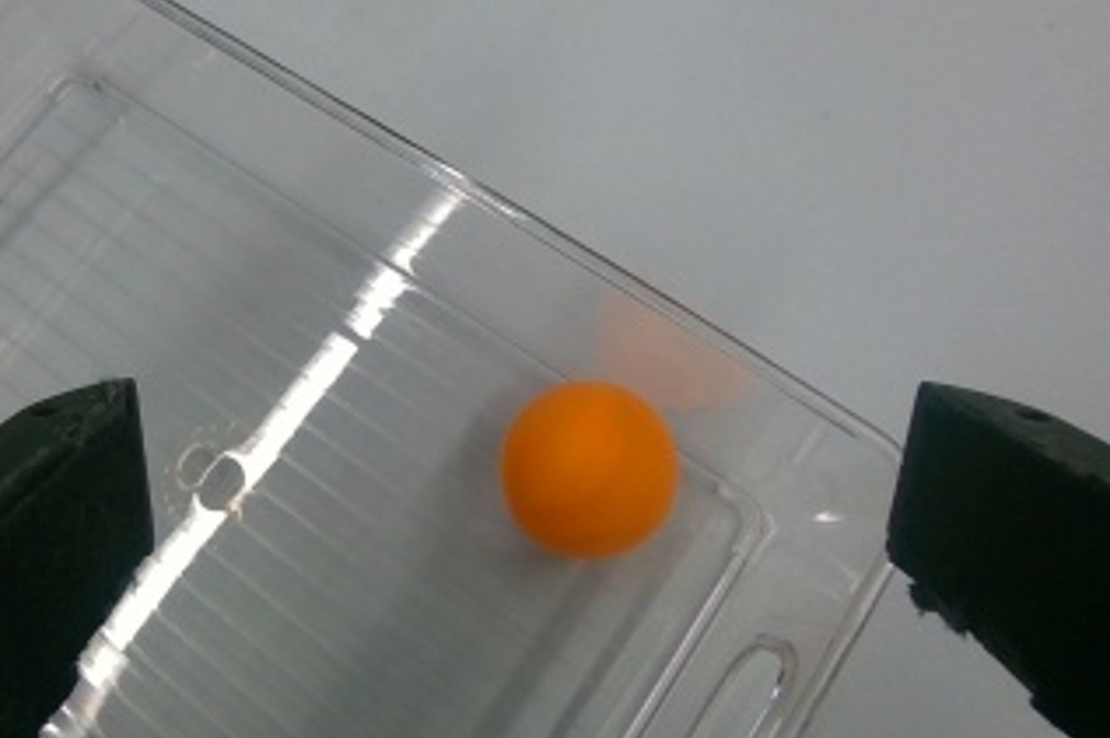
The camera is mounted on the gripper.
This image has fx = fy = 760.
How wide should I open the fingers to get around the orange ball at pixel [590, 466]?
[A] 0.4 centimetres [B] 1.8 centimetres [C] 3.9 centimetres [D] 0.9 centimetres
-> C
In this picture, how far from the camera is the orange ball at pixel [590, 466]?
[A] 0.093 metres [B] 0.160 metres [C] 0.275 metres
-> B
